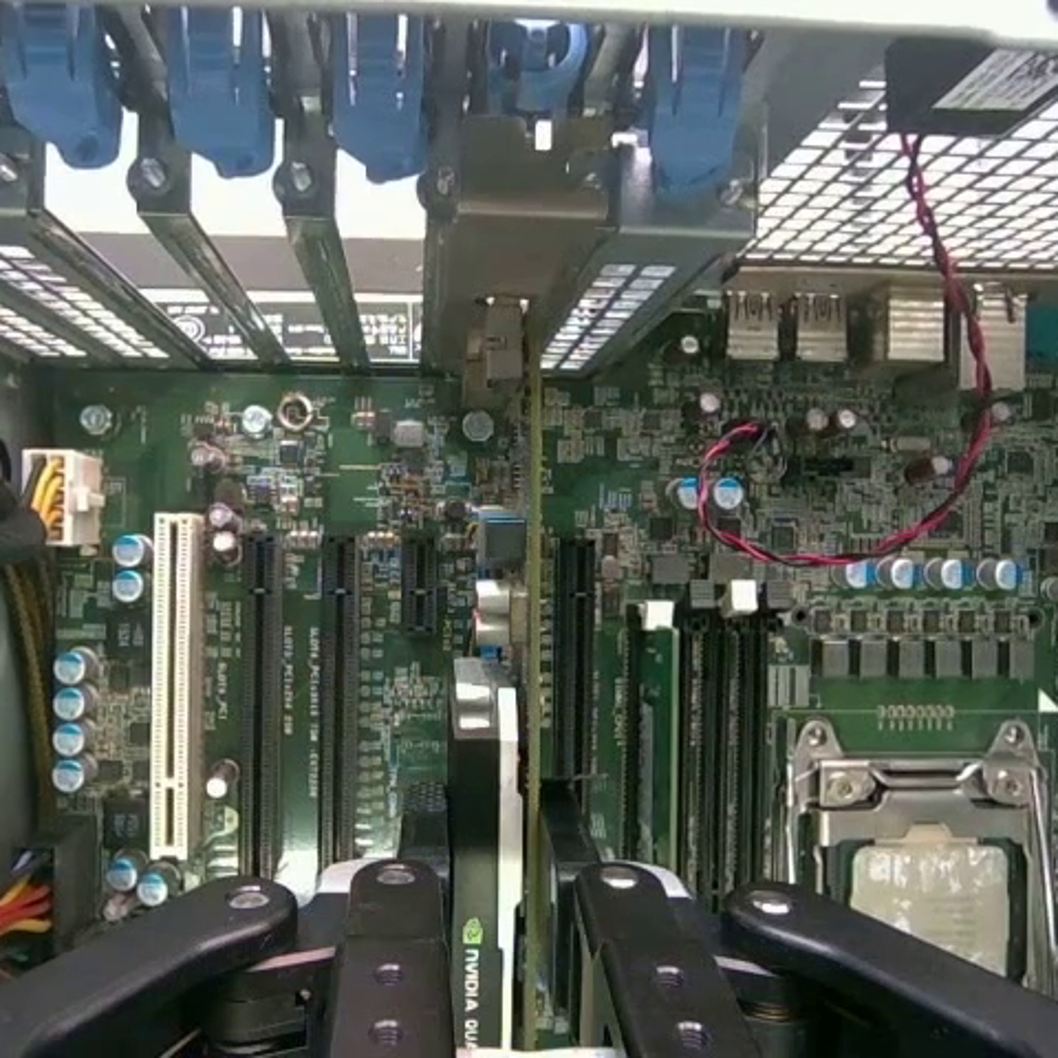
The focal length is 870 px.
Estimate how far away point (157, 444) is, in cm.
22.7
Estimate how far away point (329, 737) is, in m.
0.23
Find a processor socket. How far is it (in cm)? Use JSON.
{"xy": [931, 851], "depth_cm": 22.9}
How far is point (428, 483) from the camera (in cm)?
23.0
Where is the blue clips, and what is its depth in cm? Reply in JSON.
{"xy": [225, 91], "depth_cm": 10.6}
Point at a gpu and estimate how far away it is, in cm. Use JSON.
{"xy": [488, 770], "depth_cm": 13.8}
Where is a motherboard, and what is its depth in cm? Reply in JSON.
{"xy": [344, 463], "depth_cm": 23.0}
